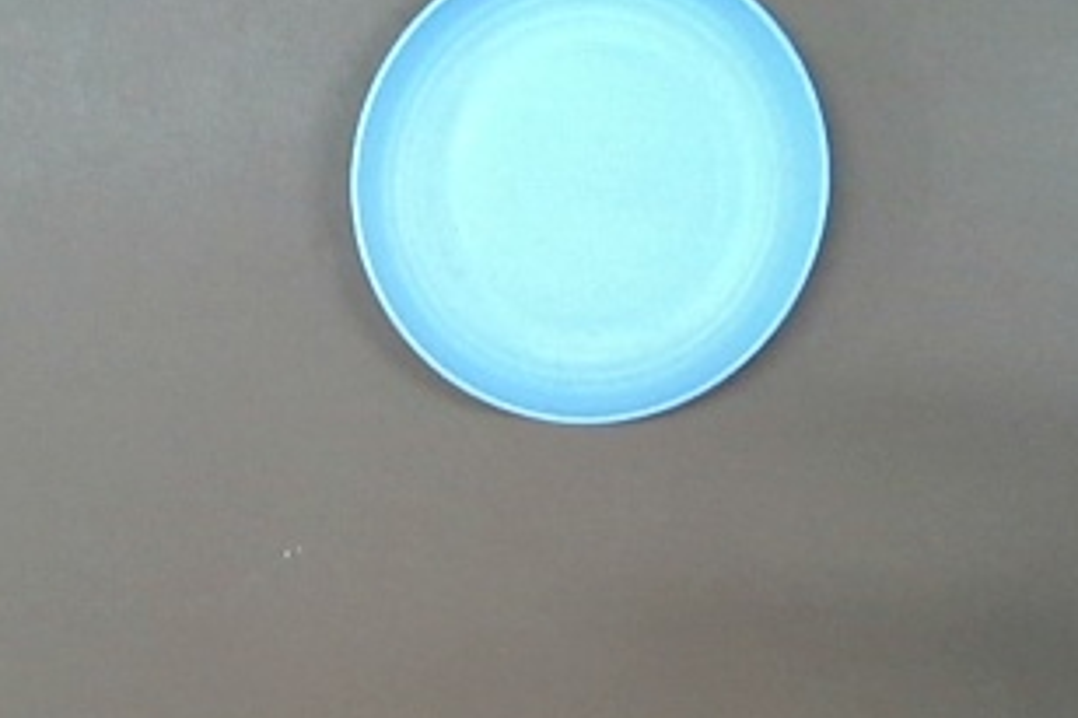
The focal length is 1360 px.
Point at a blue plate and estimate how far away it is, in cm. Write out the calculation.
Position in the image: (593, 148)
Edge pixels: (419, 352), (760, 11)
Span in pixels = sqrt((760 - 419)^2 + (352 - 11)^2) = 482 px
Real span ≈ 19.8 cm
Distance = focal length * real span / span in pixels = 1360 * 19.8 / 482 = 55.9 cm
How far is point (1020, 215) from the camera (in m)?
0.58
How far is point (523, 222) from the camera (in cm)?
58.8
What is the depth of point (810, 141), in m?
0.56
